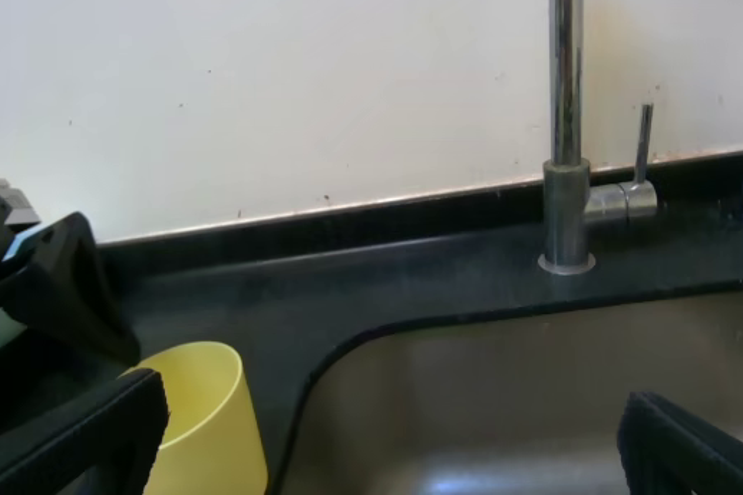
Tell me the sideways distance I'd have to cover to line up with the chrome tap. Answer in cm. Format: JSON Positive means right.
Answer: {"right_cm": 12.6}
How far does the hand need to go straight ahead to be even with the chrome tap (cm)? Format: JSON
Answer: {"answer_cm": 29.7}
